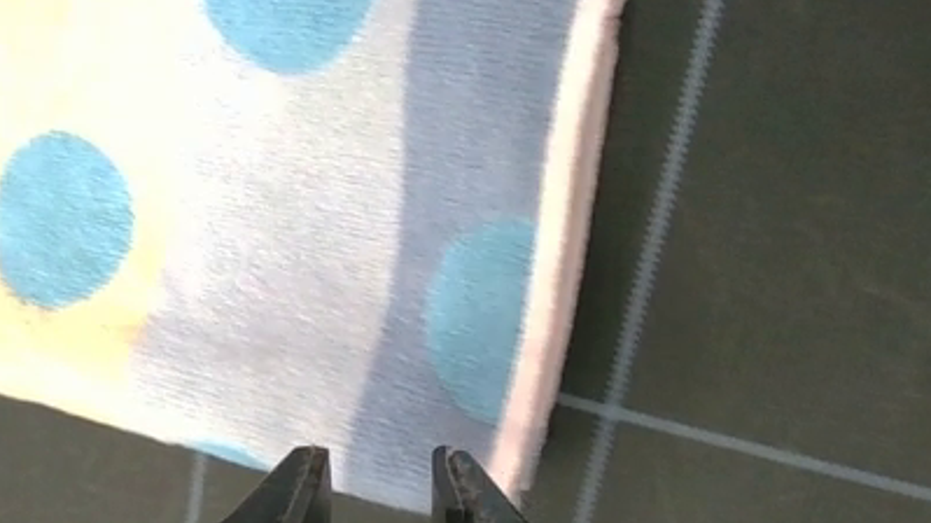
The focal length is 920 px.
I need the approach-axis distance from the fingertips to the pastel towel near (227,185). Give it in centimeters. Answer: 8.8
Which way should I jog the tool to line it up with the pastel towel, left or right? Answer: left
